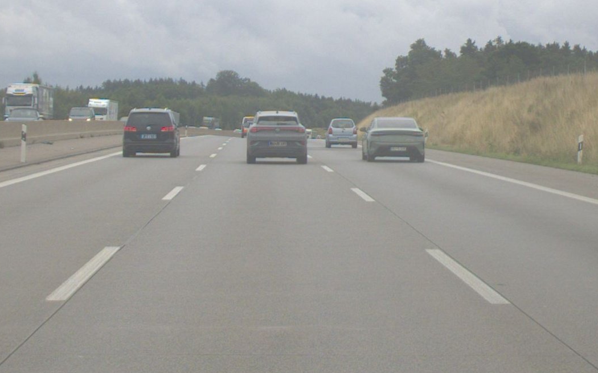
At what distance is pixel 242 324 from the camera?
14.0 m

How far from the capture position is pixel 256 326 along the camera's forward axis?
13.8 m

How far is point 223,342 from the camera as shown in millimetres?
12765

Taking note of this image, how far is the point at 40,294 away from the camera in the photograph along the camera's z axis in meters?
16.0

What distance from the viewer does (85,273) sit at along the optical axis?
712 inches

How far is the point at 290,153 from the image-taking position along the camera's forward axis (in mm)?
57255

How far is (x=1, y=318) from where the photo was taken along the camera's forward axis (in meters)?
14.1

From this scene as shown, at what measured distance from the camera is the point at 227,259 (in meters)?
19.8

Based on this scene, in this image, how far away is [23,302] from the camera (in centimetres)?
1532

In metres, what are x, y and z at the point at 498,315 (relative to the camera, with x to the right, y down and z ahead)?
(1.49, 0.96, 14.62)
